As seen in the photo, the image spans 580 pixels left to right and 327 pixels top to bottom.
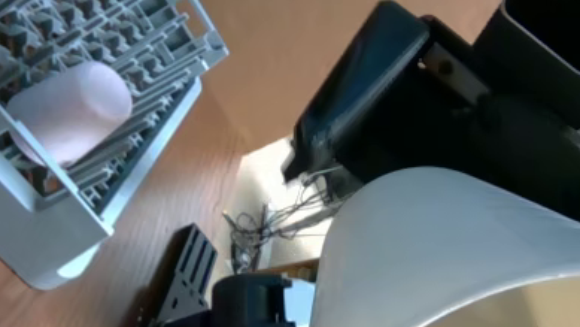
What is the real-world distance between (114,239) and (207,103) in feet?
1.358

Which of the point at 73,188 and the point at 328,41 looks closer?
the point at 73,188

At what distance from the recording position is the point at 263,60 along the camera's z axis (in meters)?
0.898

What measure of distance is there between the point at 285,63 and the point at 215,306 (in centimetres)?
54.8

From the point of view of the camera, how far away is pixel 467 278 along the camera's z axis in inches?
2.45

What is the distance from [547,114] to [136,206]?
20.08 inches

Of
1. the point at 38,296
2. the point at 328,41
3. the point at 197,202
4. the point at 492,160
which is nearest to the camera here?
the point at 492,160

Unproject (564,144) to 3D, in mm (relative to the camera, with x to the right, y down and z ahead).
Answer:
(95, -7, 167)

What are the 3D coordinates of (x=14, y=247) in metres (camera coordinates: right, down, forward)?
(-0.226, 0.068, 0.394)

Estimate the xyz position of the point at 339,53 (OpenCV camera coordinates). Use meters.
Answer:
(0.087, -0.194, 0.874)

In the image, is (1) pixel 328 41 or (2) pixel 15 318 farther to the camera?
(1) pixel 328 41

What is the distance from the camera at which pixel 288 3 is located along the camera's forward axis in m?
0.844

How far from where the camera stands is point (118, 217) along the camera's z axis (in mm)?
555

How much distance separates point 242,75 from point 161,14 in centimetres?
20.7

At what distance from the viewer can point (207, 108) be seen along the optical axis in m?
0.893

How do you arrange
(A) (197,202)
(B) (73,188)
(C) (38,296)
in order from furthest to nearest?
(A) (197,202), (C) (38,296), (B) (73,188)

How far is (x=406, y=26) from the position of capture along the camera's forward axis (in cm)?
17.2

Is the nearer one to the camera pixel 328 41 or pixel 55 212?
pixel 55 212

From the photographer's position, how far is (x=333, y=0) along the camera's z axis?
32.79 inches

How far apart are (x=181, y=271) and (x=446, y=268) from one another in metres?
0.560

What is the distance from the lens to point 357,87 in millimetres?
153

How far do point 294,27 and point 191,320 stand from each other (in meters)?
0.564

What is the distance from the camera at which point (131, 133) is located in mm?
571
